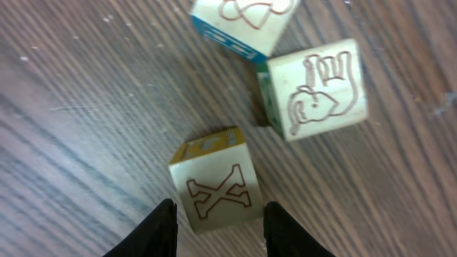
Operator: Starting from the centre of the picture, which direction leads toward the white cube at (x=310, y=79), left or right?
Robot: right
Operator: If the white cube at (x=310, y=79) should be pushed toward the yellow-faced cube at (x=211, y=167), do the fingers go on its right or left side in the camera image?
Robot: right
Operator: Viewing this photo on a small screen that starts at the top and scrolls down, which of the yellow-faced cube at (x=211, y=167) or the white cube at (x=310, y=79) comes into view last?
Robot: the yellow-faced cube
